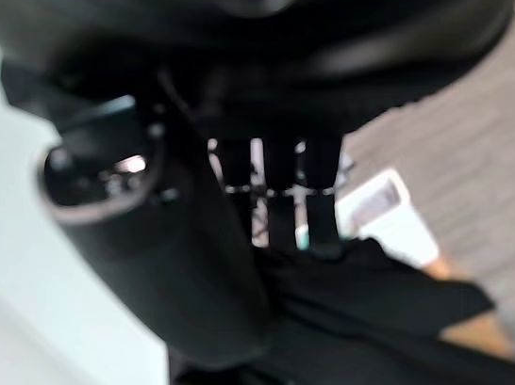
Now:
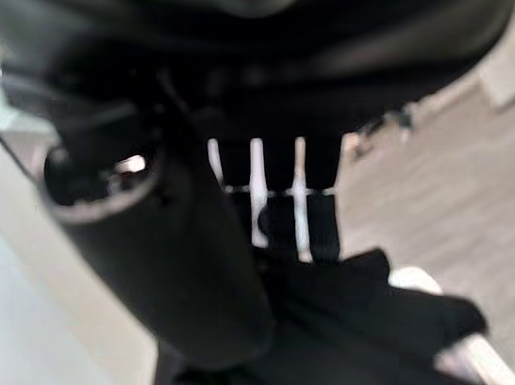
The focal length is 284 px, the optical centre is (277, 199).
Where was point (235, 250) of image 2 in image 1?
on the gripper
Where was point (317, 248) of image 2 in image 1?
moved
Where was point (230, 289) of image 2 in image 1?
on the gripper
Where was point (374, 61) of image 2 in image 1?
on the gripper
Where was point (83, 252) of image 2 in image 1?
on the gripper
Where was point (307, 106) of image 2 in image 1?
on the gripper
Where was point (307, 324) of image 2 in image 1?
moved
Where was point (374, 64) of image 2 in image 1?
on the gripper
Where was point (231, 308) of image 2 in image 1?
on the gripper
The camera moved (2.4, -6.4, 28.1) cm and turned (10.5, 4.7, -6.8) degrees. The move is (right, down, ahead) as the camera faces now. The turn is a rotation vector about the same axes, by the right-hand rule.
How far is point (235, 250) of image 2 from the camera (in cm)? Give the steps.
Same point in image 1: it moves with the camera, so can't triangulate
Depth by eye ≈ 8.1 cm
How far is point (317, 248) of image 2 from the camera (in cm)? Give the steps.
Same point in image 1: it moved, so can't triangulate
Depth by eye ≈ 13.6 cm
